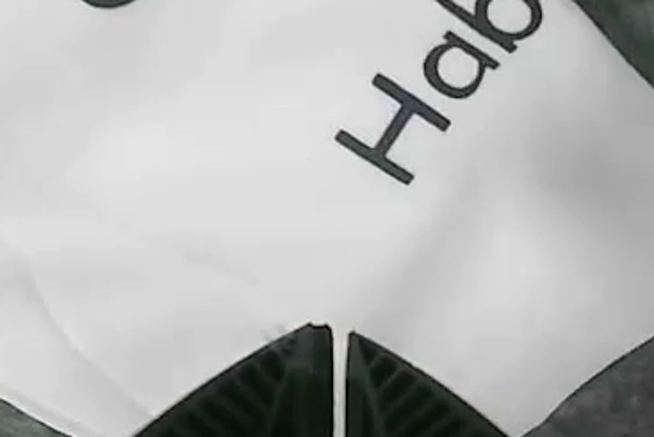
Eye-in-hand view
Prompt: the black lettering near column 455, row 41, width
Report lengths in metres. No need to be exact.
Response: 0.01 m

Prompt: Compute the depth of the black lettering near column 455, row 41 in camera coordinates.
A. 0.40 m
B. 0.10 m
C. 0.16 m
D. 0.25 m
Response: C

